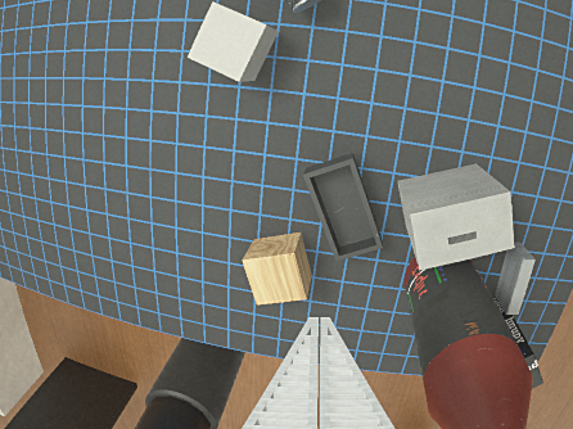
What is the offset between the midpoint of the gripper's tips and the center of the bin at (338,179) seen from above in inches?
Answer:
0.4
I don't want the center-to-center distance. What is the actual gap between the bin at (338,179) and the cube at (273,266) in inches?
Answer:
0.9
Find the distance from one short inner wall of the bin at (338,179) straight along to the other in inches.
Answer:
2.5
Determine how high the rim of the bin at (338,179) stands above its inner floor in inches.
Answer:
0.6
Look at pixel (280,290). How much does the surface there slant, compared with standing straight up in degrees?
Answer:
90
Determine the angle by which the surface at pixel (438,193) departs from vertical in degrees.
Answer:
0
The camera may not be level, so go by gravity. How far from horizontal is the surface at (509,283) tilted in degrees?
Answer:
89
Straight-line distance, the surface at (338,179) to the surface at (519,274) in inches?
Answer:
6.2
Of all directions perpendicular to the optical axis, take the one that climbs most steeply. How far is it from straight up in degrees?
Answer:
67
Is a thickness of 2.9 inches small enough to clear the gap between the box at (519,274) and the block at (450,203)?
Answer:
No.
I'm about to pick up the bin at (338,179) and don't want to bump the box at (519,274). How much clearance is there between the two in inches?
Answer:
4.3
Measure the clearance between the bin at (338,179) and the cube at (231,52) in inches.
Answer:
3.0
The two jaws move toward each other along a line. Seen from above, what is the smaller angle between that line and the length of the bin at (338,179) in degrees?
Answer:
70
